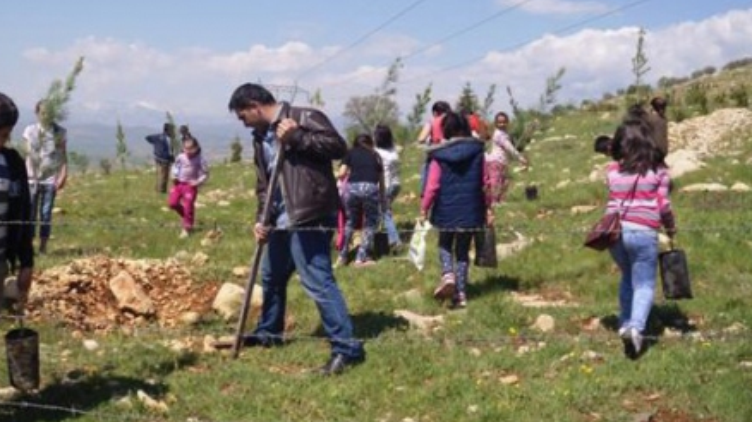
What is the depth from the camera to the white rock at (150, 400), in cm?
583.2
